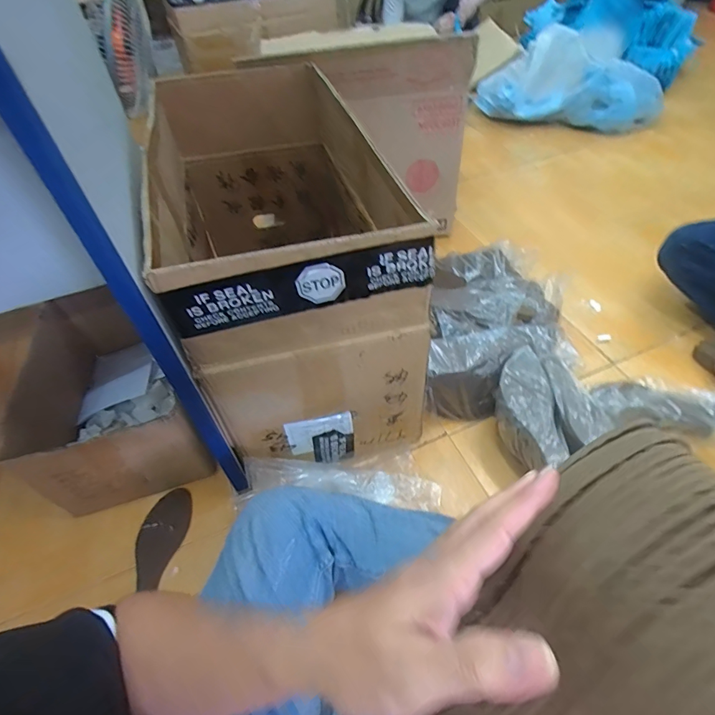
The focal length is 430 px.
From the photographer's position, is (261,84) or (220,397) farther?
(261,84)

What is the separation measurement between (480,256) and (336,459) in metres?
0.611

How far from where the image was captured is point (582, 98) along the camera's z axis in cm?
152.1

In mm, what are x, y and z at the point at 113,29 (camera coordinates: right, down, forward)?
(-705, -945, 1233)

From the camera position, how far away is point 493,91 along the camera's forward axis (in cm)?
163.6

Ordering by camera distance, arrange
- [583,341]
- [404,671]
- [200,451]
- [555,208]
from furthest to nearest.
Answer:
1. [555,208]
2. [583,341]
3. [200,451]
4. [404,671]

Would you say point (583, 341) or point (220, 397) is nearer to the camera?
point (220, 397)

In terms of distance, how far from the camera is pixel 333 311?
51.0 cm

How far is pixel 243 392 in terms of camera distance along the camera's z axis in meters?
0.578

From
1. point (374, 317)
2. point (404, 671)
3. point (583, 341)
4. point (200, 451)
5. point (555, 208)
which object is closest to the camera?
point (404, 671)

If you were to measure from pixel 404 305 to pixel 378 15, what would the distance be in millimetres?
1990

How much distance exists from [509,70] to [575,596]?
192.4 centimetres

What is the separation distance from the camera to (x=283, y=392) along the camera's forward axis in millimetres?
594

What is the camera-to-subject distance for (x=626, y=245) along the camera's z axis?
115.9 cm

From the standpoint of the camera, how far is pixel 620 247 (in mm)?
1155

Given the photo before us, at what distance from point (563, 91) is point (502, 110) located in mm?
212

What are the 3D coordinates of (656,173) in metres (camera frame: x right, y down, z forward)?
(0.964, -0.594, 1.381)

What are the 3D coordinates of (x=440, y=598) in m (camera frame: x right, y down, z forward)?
(0.039, 0.113, 0.200)

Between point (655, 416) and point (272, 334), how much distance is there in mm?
628

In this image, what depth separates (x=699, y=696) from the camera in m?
0.165

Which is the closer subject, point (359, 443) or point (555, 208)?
point (359, 443)

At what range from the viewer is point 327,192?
3.436ft

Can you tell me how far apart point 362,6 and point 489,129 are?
33.36 inches
